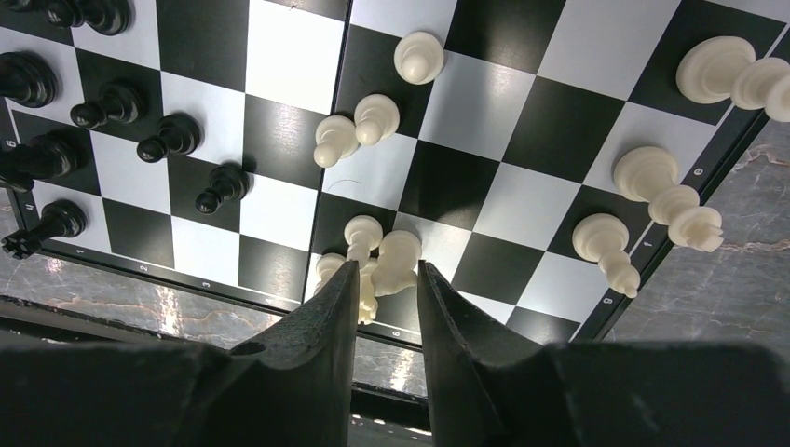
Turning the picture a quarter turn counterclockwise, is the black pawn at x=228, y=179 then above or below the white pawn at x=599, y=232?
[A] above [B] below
B
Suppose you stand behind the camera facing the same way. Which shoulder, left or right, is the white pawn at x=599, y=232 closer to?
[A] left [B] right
B
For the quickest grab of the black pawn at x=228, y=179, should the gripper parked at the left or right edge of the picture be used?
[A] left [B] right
A
